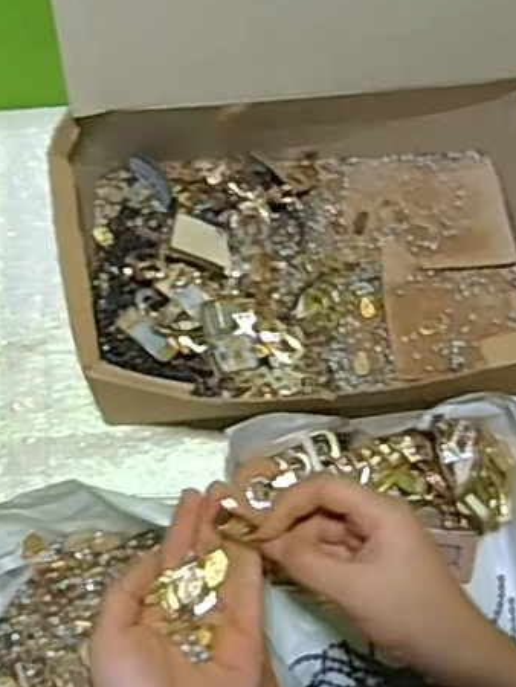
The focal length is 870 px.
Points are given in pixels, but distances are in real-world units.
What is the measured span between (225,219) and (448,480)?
0.24 meters

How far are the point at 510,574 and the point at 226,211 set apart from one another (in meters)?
0.31

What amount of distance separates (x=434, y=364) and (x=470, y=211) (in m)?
0.13

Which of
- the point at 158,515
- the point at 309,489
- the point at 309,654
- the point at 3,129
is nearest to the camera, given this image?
the point at 309,489

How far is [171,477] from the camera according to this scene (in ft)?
1.95

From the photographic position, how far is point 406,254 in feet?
2.10

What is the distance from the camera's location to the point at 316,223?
652 mm

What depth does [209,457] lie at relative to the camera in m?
0.60

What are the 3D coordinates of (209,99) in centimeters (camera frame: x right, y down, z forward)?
(-3.2, -16.3, 57.6)

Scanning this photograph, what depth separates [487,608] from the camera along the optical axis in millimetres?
569

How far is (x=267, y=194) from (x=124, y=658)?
0.34m

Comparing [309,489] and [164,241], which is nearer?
[309,489]

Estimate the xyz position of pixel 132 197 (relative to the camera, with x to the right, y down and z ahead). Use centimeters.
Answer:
(-9.5, -11.0, 65.5)

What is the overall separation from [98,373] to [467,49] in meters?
0.32

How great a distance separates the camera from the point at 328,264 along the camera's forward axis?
63.4cm

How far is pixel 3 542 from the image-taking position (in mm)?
544

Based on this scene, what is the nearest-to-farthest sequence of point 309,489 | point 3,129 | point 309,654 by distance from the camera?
1. point 309,489
2. point 309,654
3. point 3,129

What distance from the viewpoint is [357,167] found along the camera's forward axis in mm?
675

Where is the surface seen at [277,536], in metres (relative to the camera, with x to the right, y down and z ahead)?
(0.009, 0.094, 0.437)

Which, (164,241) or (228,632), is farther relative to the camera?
(164,241)

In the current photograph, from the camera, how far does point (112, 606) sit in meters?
0.43
